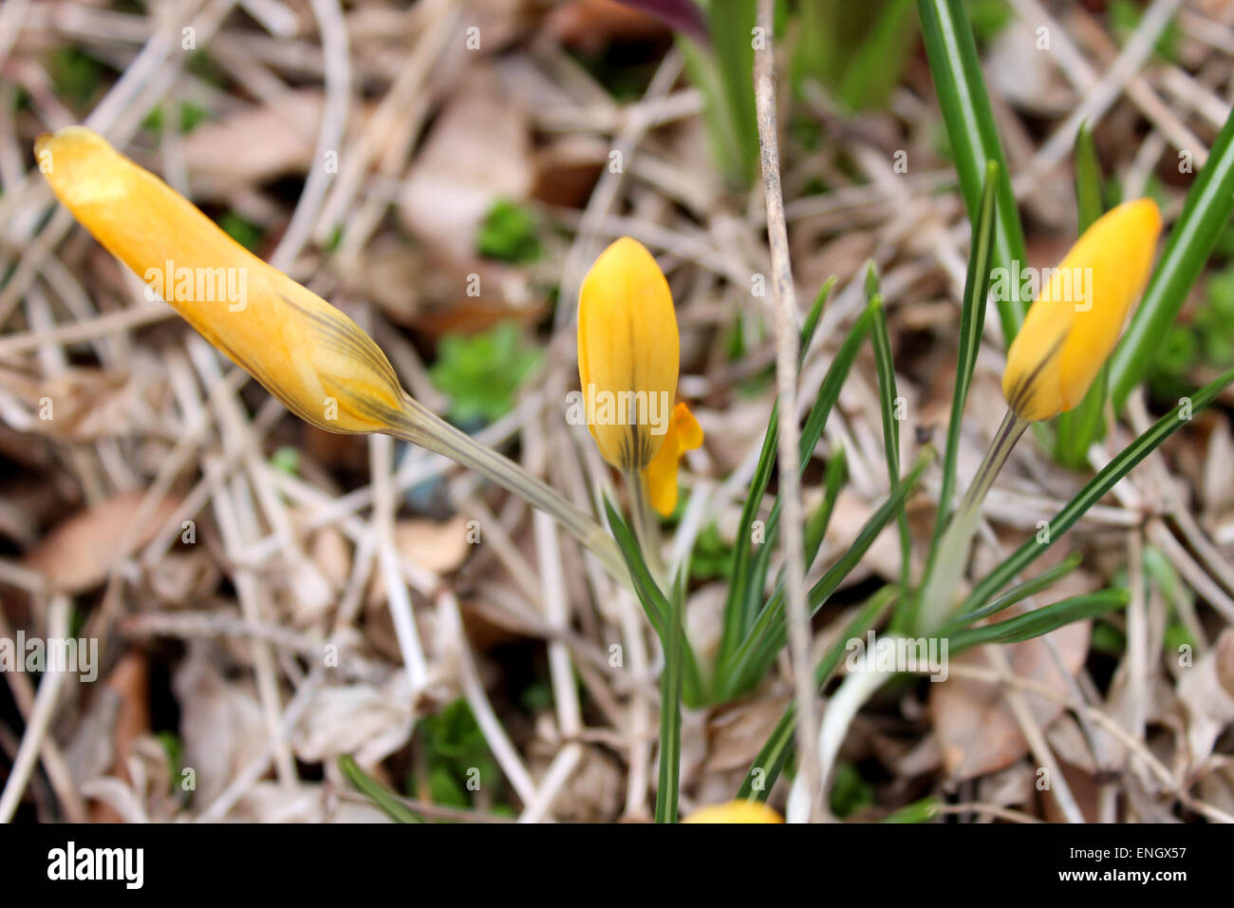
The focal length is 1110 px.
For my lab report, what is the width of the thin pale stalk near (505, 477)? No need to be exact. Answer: Probably around 3 mm.
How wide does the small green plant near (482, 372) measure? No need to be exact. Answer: Probably around 15 mm.
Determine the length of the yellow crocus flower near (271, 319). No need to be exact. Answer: Around 68 mm, longest side.
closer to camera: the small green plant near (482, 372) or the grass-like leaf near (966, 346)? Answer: The grass-like leaf is the nearer one.
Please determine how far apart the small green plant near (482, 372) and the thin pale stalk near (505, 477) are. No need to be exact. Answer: Around 55 mm, point to point.
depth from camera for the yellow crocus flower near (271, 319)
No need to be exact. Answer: It's about 104 mm away.
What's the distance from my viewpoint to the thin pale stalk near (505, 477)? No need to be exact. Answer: 121 mm or so.
